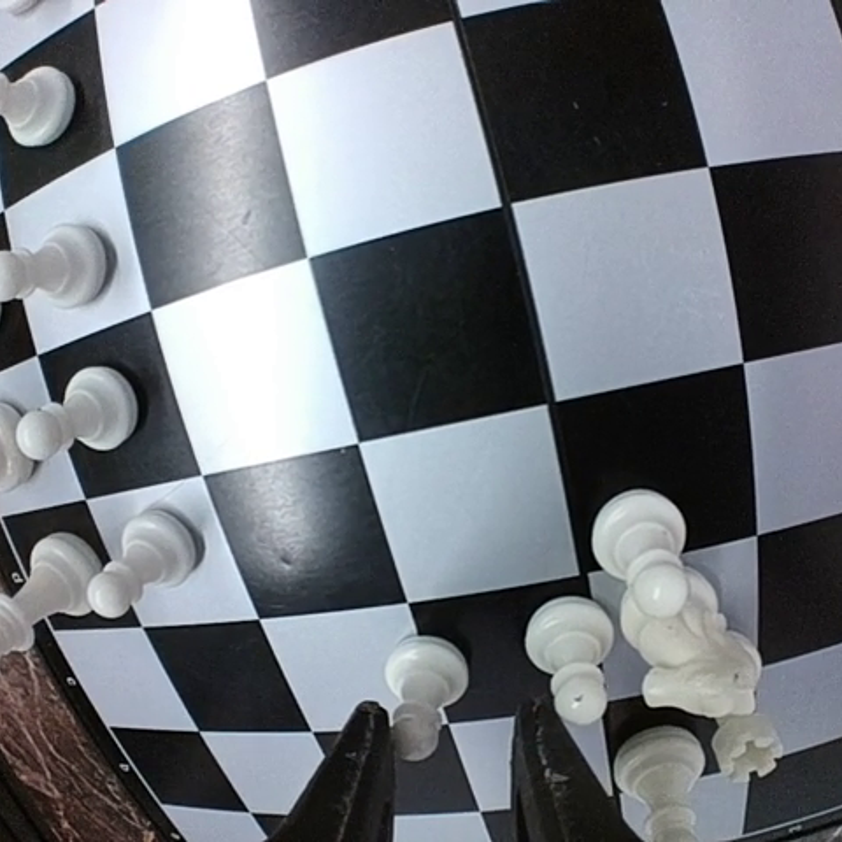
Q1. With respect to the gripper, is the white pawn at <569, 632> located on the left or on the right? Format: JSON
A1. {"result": "right"}

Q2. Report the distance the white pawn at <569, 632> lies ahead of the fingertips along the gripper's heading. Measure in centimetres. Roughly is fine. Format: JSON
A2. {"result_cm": 1}

